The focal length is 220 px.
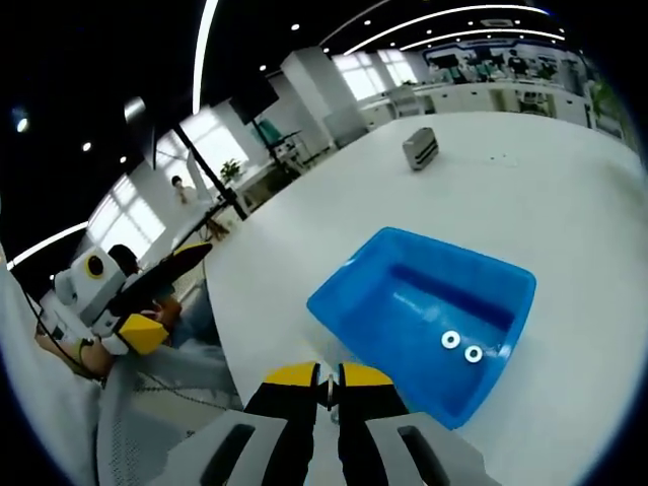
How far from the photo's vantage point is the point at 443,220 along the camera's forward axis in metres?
0.264

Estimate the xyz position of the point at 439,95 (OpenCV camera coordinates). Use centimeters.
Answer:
(132.8, -176.1, 179.6)

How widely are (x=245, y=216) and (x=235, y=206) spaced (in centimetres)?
7.6

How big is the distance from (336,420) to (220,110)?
15.509 ft

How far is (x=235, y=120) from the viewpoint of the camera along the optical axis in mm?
3521

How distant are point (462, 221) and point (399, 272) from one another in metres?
0.121

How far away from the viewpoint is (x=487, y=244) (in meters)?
0.197

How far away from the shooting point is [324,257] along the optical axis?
333 millimetres

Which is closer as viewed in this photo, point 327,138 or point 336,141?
point 336,141

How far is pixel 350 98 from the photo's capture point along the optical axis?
11.605 ft

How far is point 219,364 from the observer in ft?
0.792

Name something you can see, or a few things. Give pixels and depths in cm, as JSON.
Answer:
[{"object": "container", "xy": [354, 294], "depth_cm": 21.8}]

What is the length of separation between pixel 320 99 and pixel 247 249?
383.8 centimetres

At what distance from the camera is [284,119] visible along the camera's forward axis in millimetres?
3899

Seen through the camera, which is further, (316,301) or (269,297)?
(269,297)

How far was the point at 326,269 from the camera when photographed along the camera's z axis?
0.307 metres

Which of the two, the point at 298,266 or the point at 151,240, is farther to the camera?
the point at 151,240

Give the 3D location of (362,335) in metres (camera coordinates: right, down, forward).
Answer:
(0.038, 0.090, 0.194)
